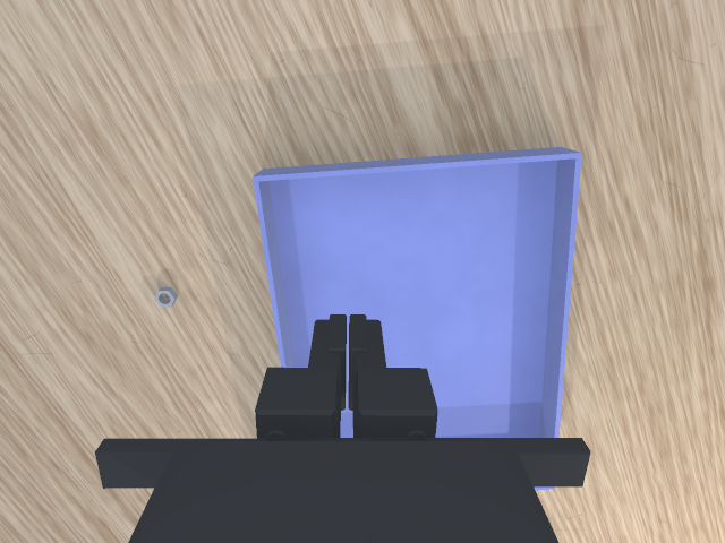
What is the distance between the camera and the tray seen at <435, 275>? Report lengths in metres. Number only. 0.342
The spot at pixel <119, 120> closer than the spot at pixel <218, 365>? Yes
How far away does the spot at pixel <110, 359> sit from the point where this was shot? Report lengths in metres. Number only. 0.372
